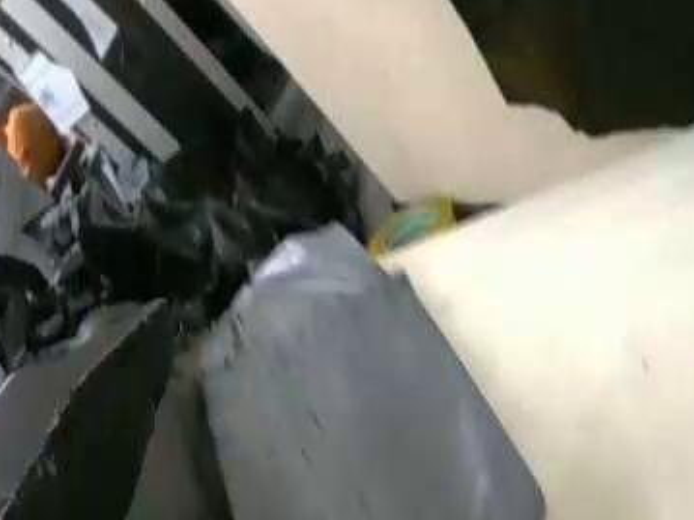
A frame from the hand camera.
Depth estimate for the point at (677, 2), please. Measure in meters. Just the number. 0.357
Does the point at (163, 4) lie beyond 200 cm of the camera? no
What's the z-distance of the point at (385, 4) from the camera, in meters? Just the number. 0.631
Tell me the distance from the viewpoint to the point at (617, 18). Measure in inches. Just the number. 15.3
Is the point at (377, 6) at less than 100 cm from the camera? yes
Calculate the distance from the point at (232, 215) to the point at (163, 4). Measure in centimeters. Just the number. 38.3
